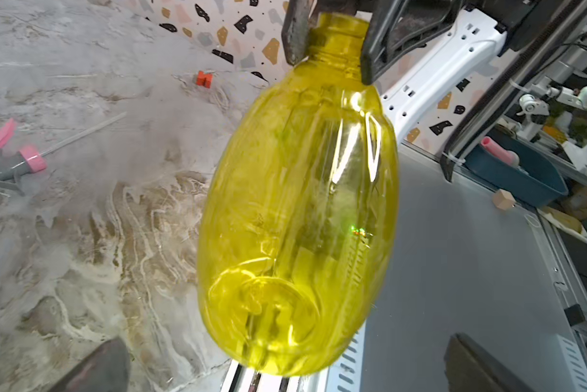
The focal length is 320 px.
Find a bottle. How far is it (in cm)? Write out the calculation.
Location: (299, 219)
Edges: (258, 370), (356, 18)
Apparent size = √((356 − 258)² + (370 − 18)²) = 365 px
Real size ≈ 14.1 cm
Distance from the camera = focal length × real size ÷ apparent size = 320 × 14.1 ÷ 365 = 12.4 cm
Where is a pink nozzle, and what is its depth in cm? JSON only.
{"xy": [31, 155], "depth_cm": 37.2}
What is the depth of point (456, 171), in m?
0.759
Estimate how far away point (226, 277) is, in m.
0.136
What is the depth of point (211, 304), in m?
0.143
